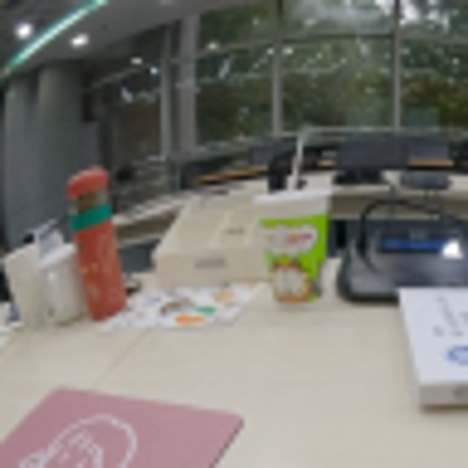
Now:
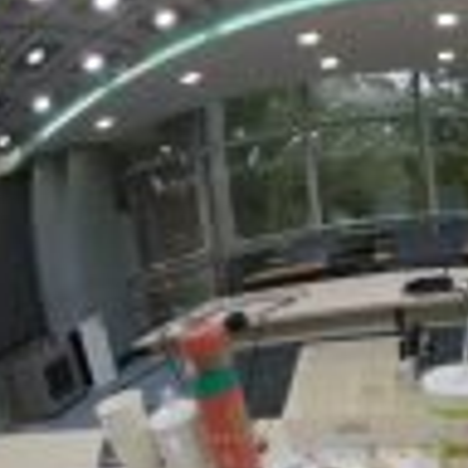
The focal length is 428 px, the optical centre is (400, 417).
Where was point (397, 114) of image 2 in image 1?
[373, 34]
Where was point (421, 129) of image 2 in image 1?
[395, 49]
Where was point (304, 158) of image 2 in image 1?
[271, 70]
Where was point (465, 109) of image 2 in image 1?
[447, 37]
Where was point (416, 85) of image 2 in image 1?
[398, 9]
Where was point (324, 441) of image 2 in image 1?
[185, 278]
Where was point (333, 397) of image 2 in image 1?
[201, 238]
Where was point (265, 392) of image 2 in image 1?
hidden
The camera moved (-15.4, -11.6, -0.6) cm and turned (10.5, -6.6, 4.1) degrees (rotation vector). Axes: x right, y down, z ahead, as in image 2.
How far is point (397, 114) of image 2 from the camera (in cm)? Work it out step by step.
Match in image 1: (373, 34)
Lens distortion: too large to triangulate
Depth by eye ≈ 411.2 cm
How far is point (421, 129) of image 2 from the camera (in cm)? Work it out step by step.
Match in image 1: (395, 49)
Lens distortion: too large to triangulate
Depth by eye ≈ 419.9 cm
